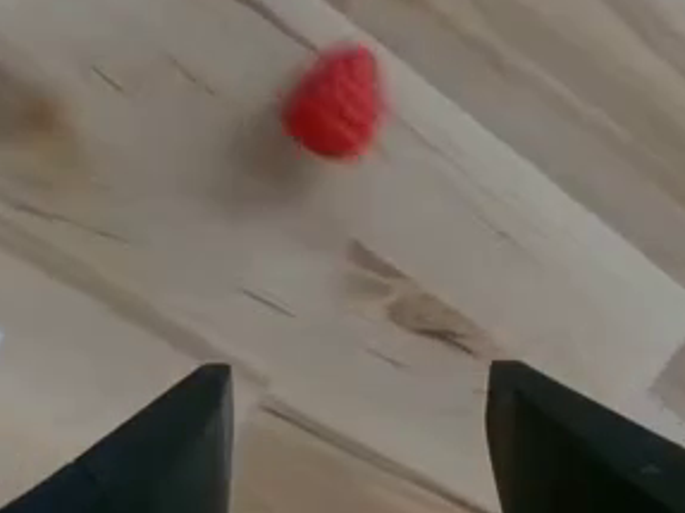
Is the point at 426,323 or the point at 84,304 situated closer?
the point at 84,304

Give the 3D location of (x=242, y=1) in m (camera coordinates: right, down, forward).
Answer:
(-0.025, -0.062, 0.187)

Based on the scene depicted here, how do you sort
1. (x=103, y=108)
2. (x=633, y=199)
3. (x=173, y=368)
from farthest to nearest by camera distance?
1. (x=633, y=199)
2. (x=173, y=368)
3. (x=103, y=108)

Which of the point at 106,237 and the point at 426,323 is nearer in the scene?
the point at 106,237

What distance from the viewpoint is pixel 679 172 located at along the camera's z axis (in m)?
0.23

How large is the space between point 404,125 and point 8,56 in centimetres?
10.0

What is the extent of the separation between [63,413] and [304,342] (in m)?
0.07

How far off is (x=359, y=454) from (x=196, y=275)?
0.07m

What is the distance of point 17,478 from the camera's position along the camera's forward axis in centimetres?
20.3

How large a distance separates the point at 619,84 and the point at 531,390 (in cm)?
14.7

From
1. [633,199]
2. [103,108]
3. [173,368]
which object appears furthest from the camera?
[633,199]

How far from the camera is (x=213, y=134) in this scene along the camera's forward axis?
19.3 centimetres

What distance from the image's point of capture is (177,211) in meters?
0.20

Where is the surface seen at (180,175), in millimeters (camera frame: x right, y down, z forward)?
(-41, -21, 194)

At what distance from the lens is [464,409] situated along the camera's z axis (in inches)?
9.07

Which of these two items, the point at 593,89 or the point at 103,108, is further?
the point at 593,89

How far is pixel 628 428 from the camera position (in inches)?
3.31

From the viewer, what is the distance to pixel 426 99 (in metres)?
0.20

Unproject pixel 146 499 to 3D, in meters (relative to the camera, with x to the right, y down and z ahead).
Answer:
(-0.017, 0.021, 0.065)

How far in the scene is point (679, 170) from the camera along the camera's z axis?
22.8cm

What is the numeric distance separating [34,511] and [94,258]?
0.453ft

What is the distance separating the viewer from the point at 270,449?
0.22 metres

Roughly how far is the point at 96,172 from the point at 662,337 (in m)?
0.17
